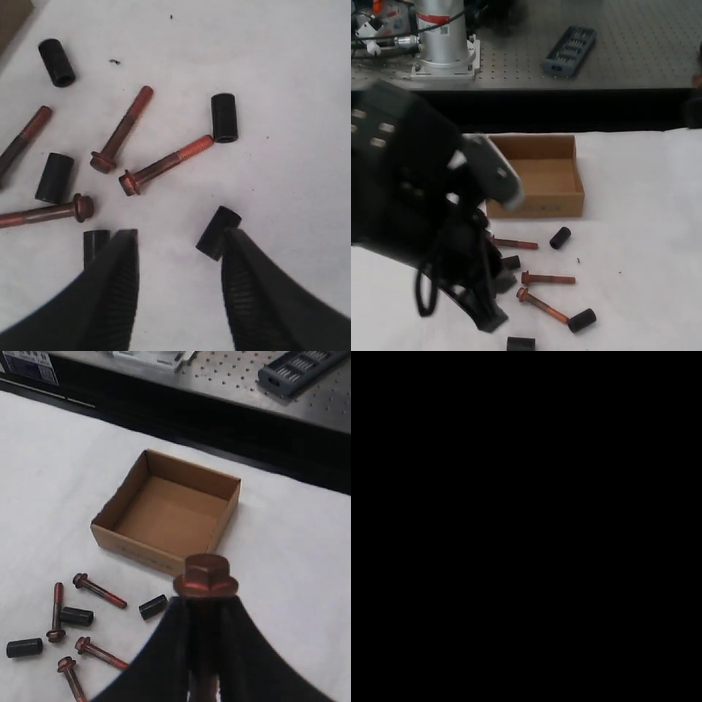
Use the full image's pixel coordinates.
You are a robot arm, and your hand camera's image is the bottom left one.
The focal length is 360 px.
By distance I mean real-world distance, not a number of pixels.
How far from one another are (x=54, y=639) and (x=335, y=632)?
13.09 inches

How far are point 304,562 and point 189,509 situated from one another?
0.592ft

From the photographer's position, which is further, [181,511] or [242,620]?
[181,511]

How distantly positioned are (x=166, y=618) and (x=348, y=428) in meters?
0.53

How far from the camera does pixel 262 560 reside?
48.4cm

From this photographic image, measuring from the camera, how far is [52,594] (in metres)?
0.48

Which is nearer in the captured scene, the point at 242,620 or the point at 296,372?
the point at 242,620

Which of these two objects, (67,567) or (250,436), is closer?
(67,567)

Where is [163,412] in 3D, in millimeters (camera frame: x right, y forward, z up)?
(-22, 651, 209)

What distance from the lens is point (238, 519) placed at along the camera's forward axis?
52.1 cm

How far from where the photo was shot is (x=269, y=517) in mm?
519

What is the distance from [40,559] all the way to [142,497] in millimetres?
164

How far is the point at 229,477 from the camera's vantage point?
49.7 centimetres

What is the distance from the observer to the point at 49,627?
453 millimetres

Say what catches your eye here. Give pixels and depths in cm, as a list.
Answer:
- box [169, 512]: 53.1 cm
- bolt [206, 577]: 10.1 cm

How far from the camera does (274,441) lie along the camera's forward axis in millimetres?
586

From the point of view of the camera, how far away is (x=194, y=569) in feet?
0.34

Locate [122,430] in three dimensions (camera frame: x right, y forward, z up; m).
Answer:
(-0.092, 0.630, 0.169)
